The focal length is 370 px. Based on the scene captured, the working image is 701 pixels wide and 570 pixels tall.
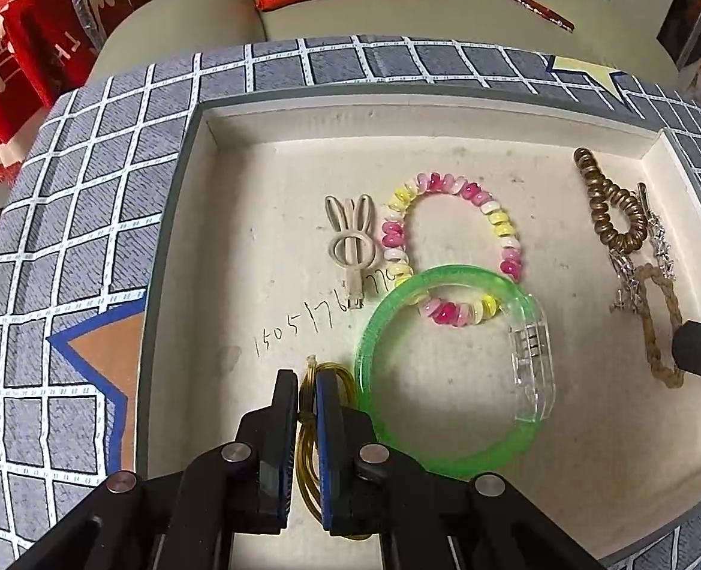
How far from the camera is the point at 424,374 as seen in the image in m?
0.137

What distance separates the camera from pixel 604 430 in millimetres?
127

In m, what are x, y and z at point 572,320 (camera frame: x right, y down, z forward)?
(0.101, 0.016, 0.146)

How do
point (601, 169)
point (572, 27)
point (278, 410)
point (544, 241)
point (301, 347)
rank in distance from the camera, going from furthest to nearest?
1. point (572, 27)
2. point (601, 169)
3. point (544, 241)
4. point (301, 347)
5. point (278, 410)

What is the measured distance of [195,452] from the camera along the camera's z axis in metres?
0.121

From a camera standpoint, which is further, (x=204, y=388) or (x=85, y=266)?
(x=85, y=266)

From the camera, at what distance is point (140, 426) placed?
3.87 inches

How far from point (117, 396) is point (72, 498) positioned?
60mm

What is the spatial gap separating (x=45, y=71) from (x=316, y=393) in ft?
2.289

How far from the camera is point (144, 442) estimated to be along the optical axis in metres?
0.098

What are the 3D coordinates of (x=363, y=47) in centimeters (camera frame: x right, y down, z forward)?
(1.4, -17.2, 22.9)

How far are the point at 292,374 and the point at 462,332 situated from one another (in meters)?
0.070

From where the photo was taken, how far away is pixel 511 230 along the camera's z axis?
0.159 metres

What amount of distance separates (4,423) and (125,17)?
95.6 centimetres

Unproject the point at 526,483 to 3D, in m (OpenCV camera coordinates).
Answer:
(0.072, 0.078, 0.120)

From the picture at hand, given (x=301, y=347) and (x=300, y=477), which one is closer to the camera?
(x=300, y=477)

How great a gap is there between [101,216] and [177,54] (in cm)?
27.5

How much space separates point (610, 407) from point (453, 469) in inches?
3.24

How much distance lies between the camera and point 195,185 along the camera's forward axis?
153 mm

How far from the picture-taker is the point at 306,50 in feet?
0.742

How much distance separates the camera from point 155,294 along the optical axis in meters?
0.118

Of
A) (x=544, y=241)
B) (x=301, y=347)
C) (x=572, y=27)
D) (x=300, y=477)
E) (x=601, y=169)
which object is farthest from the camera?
(x=572, y=27)

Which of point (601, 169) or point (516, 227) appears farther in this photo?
point (601, 169)
